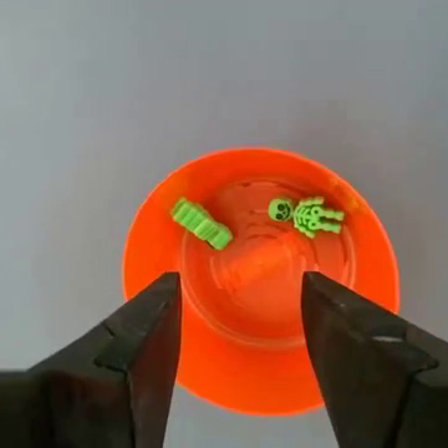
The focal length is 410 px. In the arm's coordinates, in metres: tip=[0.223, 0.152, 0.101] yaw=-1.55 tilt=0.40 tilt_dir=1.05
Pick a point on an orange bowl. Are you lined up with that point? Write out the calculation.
Orange bowl: at (245, 368)
Spot straight below the gripper: (295, 231)
Error right in the picture ≈ -0.018 m
Error up in the picture ≈ -0.068 m
Picture right, in the arm's axes = (cos(yaw), sin(yaw)) = (cos(-1.55), sin(-1.55)) = (0.021, -1.000)
Picture up, in the arm's axes = (-sin(yaw), cos(yaw)) = (1.000, 0.021)
Move = error right × picture right + error up × picture up = -0.018 × (0.021, -1.000) + (-0.068) × (1.000, 0.021) = (-0.068, 0.017) m
Goal = tip + move = (0.223, 0.152) + (-0.068, 0.017) = (0.155, 0.169) m
Distance to move = √((-0.068)² + 0.017²) = 0.070 m
Lined up (within 0.02 m)? 0.070 ≥ 0.02, so no
